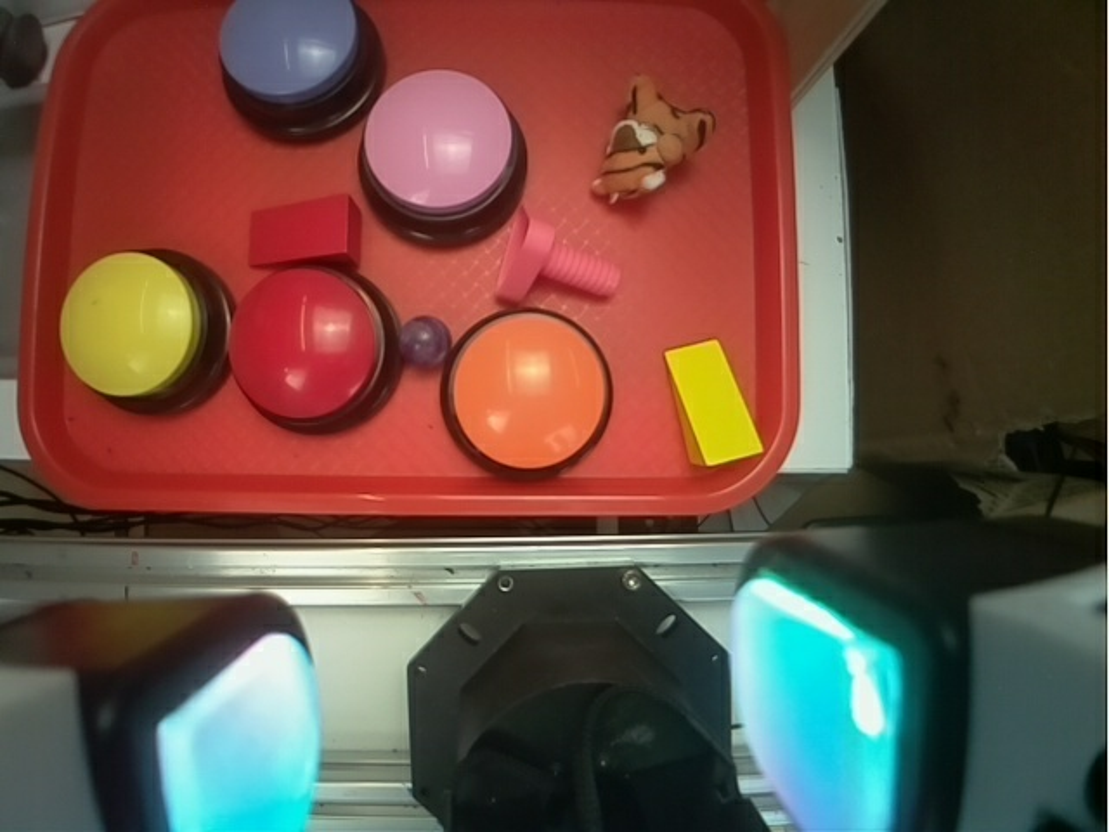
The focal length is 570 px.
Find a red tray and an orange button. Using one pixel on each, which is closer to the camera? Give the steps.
Red tray: at (155, 193), depth ~ 31.1 cm
Orange button: at (525, 390), depth ~ 28.0 cm
Compare the depths: 28.0 < 31.1
Closer to the camera: orange button
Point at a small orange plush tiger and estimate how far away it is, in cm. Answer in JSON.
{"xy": [647, 143], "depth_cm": 27.6}
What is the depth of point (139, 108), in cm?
31.2
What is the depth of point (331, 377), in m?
0.28
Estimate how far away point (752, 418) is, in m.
0.31
